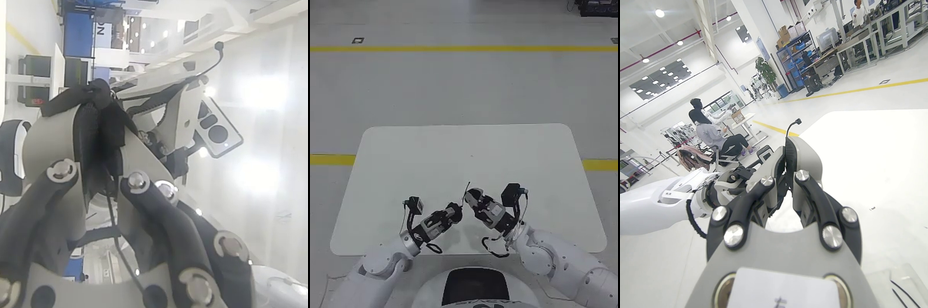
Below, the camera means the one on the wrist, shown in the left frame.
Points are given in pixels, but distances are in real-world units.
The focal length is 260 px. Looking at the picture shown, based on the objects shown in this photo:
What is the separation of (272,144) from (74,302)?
5392mm

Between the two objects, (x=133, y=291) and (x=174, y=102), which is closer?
(x=133, y=291)

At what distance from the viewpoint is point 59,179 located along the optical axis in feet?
0.297

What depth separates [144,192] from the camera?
0.092 meters

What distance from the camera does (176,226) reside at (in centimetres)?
8.3

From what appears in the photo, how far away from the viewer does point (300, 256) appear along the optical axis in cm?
483.3

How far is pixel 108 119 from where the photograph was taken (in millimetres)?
129

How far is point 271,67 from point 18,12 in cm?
438.1

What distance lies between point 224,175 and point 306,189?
4.342 feet

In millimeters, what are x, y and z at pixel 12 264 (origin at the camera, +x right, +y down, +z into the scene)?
(-37, 28, 66)

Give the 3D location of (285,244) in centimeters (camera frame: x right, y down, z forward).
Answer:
(200.9, 137.9, 497.4)

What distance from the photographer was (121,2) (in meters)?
5.155

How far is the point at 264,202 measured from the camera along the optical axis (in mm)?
5177

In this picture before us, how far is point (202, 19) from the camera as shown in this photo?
5.857 m

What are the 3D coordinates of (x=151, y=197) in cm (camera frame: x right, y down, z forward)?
(-0.2, 1.4, 9.0)

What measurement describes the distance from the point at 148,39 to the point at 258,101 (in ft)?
9.951

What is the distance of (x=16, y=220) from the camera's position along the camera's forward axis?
0.250ft

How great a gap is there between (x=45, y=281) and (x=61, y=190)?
0.029m

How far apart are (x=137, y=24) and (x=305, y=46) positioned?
354.8 centimetres
